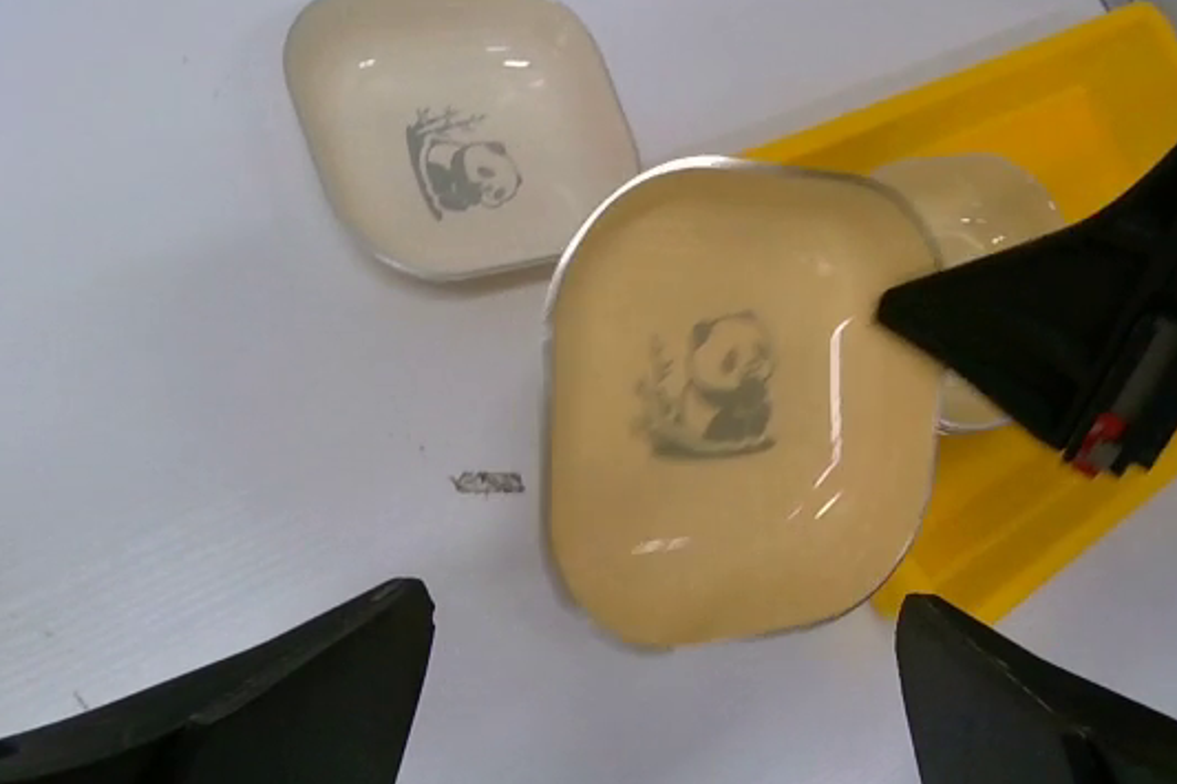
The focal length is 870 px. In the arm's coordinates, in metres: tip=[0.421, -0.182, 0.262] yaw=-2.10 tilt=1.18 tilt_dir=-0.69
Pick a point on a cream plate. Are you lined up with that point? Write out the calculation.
Cream plate: at (456, 102)
Spot straight below the gripper: (484, 689)
Gap right in the image ~ -0.035 m
Gap up in the image ~ 0.277 m
Image right, in the arm's axes = (cos(yaw), sin(yaw)) = (cos(-2.10), sin(-2.10)) = (-0.505, -0.863)
Image up, in the arm's axes = (-sin(yaw), cos(yaw)) = (0.863, -0.505)
Move = gap right * image right + gap up * image up = -0.035 * (-0.505, -0.863) + 0.277 * (0.863, -0.505) = (0.257, -0.110) m
Target = tip + move = (0.421, -0.182) + (0.257, -0.110) = (0.678, -0.292) m
Distance to move = sqrt(0.257**2 + (-0.110)**2) = 0.280 m
Lined up (within 0.02 m)? 0.280 >= 0.02, so no
